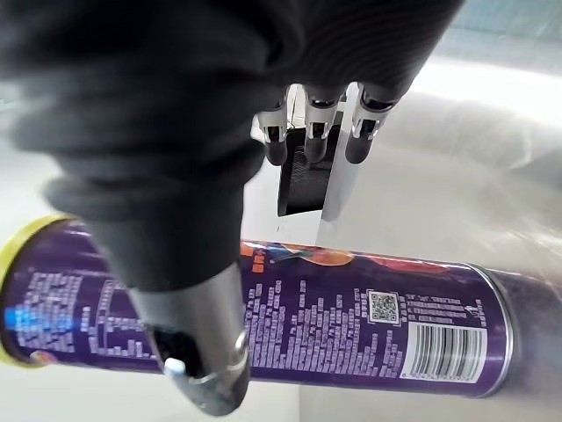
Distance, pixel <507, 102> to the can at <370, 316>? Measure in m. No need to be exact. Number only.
0.20
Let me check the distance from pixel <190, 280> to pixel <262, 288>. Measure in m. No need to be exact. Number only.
0.04
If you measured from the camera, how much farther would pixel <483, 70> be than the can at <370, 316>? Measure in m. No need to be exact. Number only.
0.11
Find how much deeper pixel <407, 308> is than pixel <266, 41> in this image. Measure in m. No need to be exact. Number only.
0.05
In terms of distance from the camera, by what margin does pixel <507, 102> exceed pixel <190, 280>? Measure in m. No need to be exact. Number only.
0.12
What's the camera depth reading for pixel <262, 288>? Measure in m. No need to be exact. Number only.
0.10
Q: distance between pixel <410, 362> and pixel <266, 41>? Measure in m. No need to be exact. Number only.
0.12
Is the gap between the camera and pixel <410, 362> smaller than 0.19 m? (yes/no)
yes
